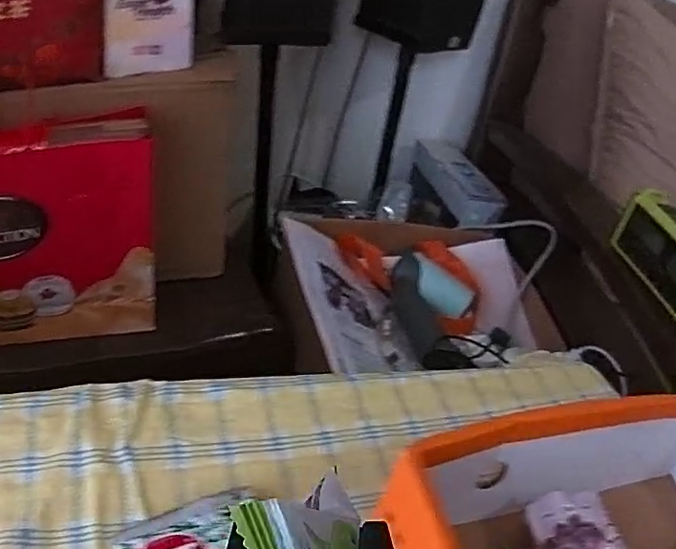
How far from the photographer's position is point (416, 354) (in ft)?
2.226

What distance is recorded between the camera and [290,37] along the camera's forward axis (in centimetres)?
70.8

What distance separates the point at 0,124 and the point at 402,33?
0.567m

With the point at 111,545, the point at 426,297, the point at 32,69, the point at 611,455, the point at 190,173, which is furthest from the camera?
the point at 426,297

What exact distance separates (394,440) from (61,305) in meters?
0.409

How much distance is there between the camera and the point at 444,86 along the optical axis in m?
1.088

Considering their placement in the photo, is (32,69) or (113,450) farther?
(32,69)

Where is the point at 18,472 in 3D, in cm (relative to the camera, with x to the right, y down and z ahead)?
(-17.6, 10.2, 27.7)

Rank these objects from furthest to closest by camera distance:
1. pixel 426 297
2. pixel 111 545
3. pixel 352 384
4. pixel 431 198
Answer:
pixel 431 198, pixel 426 297, pixel 352 384, pixel 111 545

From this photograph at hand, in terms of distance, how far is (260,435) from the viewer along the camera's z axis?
33.1 centimetres

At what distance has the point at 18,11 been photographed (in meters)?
0.484

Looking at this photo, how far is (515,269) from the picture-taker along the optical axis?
0.844 meters

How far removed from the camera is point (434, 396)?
1.261ft

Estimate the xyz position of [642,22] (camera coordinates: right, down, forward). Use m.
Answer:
(0.493, -0.436, 0.819)

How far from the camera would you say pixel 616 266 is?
65.3cm

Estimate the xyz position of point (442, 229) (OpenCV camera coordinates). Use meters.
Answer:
(0.149, -0.068, 0.843)

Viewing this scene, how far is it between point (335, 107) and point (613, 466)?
32.65 inches

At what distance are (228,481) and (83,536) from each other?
85 millimetres

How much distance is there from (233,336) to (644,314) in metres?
0.466

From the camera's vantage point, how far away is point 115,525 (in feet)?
0.868

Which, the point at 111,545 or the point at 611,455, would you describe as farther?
the point at 611,455

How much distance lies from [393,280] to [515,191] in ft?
1.120

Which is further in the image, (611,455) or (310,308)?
(310,308)
